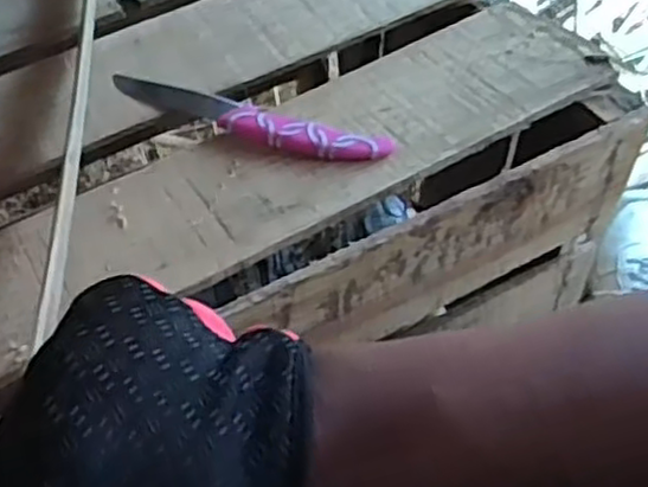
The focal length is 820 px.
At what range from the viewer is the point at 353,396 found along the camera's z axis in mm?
259

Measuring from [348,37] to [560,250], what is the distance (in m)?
0.201

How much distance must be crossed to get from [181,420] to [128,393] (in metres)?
0.017

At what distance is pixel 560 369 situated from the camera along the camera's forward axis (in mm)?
260

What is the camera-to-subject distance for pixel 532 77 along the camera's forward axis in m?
0.494

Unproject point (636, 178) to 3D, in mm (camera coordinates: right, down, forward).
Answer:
(338, -75, 950)

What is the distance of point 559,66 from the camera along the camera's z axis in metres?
0.498

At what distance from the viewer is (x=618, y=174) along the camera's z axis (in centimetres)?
51.3

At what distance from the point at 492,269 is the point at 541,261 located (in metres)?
0.065

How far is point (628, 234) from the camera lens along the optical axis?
845 millimetres

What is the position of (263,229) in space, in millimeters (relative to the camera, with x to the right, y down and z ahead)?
(-33, -8, 428)

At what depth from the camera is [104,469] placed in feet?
0.744

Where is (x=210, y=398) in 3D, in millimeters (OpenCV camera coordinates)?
(-35, 47, 252)

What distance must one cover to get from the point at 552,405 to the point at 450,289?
25.5 centimetres

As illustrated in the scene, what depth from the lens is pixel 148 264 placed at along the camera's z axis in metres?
0.413

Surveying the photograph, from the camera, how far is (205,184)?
0.449 meters
